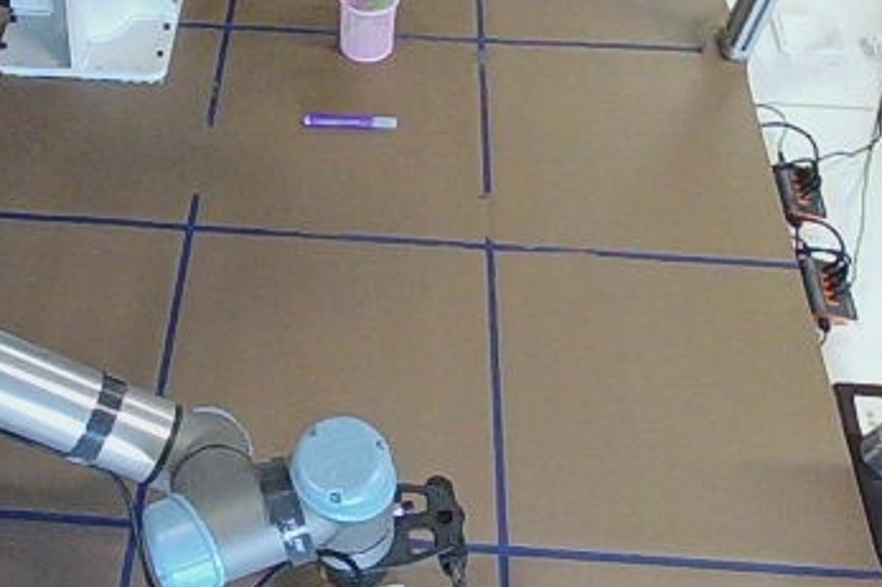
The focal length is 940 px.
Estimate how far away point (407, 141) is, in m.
1.347
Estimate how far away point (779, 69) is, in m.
1.572
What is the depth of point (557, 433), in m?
1.087
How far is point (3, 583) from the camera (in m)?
0.985
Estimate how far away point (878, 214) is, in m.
1.397
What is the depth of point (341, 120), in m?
1.358
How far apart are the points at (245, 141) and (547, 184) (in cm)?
42.9
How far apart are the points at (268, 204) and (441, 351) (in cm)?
31.2
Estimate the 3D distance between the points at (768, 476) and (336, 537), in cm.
60.2
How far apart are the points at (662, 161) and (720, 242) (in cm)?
15.0
